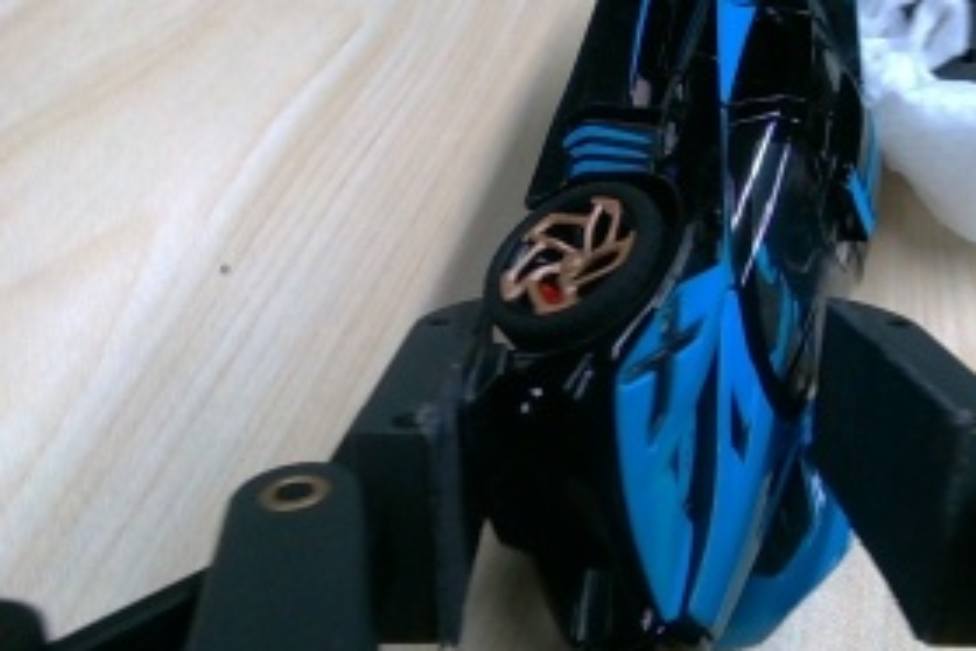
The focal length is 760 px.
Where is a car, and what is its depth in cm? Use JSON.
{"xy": [676, 257], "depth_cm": 8.1}
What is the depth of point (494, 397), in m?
0.081
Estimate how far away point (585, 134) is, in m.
0.099
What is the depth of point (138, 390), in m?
0.120
